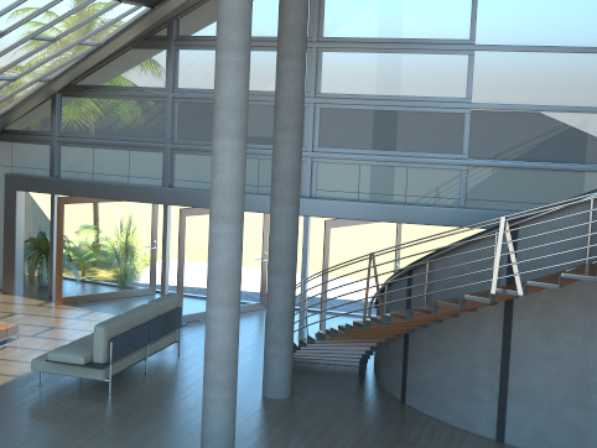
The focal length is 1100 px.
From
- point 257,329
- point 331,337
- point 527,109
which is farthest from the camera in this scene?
point 257,329

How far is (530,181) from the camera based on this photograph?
57.1 ft

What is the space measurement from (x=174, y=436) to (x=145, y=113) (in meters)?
7.85

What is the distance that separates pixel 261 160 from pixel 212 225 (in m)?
6.48

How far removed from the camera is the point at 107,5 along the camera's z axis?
1586cm

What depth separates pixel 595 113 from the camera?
17138 mm

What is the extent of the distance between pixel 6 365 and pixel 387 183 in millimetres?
6648

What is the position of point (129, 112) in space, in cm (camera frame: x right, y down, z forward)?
(-296, -197, 1908)

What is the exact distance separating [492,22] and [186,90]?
511 cm

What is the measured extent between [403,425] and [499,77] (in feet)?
20.5

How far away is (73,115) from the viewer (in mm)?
19565

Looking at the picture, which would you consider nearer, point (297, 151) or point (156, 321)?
point (297, 151)

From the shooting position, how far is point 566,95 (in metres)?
17.2

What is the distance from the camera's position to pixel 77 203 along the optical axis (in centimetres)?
1955

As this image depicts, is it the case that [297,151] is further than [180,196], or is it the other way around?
[180,196]

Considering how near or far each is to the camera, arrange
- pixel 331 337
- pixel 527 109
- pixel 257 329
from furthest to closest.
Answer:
pixel 257 329 > pixel 527 109 > pixel 331 337

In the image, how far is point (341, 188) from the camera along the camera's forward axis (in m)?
18.0

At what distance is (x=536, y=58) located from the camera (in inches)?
677

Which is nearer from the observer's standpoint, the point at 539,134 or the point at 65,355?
the point at 65,355

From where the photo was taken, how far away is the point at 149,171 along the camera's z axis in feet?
62.5

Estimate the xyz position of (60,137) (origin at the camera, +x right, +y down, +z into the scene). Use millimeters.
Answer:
(-4334, -1568, 19670)

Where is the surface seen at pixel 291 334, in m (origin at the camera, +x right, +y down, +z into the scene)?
(-0.10, 1.44, 14.38)

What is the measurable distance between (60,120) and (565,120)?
8.72m
